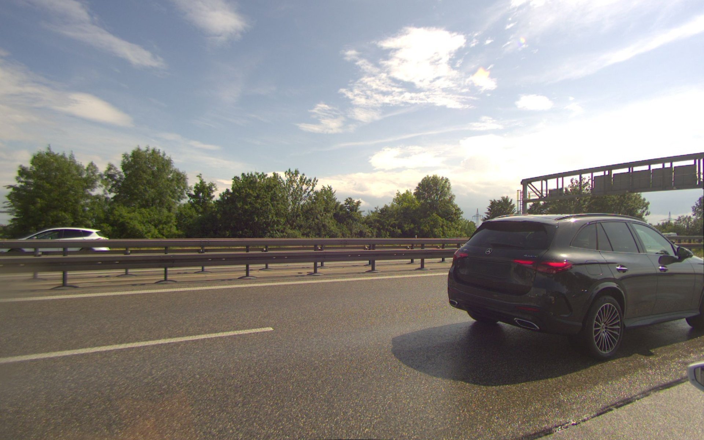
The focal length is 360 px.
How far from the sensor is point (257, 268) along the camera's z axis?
11.6 metres

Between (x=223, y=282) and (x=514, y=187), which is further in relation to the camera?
(x=514, y=187)

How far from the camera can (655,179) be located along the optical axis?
3454cm

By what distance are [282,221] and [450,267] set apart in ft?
115

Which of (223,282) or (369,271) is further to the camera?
(369,271)

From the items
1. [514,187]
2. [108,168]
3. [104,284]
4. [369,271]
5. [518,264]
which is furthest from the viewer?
[514,187]

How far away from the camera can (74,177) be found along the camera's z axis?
29.5m

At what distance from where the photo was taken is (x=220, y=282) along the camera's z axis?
27.0 ft

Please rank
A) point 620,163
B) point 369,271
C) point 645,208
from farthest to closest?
point 645,208, point 620,163, point 369,271

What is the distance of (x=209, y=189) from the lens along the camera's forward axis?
1816 inches

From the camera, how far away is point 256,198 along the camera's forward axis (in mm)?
32158

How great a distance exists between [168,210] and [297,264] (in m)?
24.0

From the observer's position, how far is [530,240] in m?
3.96

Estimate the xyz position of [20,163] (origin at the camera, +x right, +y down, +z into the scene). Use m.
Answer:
(-25.70, -4.36, 27.74)

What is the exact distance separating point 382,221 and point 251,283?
113 feet

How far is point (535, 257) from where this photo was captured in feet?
12.9

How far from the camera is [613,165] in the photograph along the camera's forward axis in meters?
37.4

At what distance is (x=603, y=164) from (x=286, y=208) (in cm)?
3329

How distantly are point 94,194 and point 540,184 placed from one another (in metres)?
46.9

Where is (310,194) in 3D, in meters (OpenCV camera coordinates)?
(-4.74, -2.90, 38.48)

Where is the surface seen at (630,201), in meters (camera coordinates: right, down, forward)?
(44.39, -3.36, 58.14)

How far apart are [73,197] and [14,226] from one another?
4.02 m

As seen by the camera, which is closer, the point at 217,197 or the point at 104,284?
the point at 104,284
